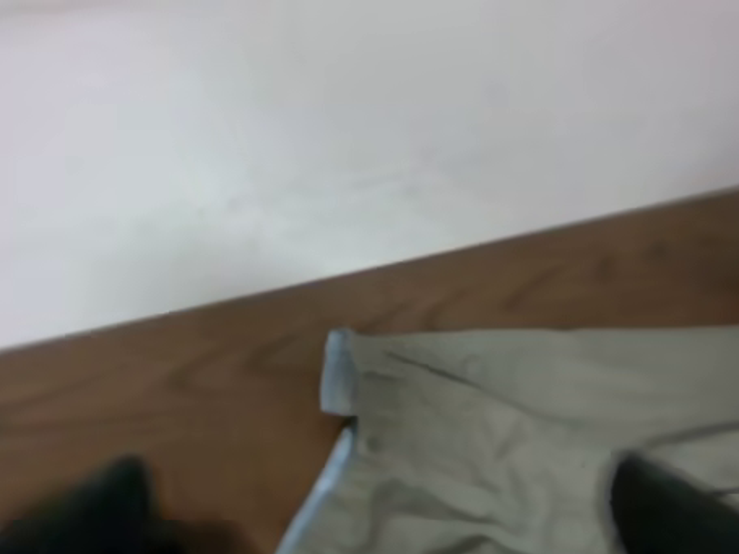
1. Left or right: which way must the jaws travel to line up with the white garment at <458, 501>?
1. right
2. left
1. right
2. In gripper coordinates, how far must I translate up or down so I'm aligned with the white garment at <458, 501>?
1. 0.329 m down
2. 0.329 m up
1. 0.329 m down
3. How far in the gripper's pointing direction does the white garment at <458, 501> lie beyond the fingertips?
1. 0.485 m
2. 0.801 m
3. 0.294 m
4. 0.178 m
3. 0.294 m
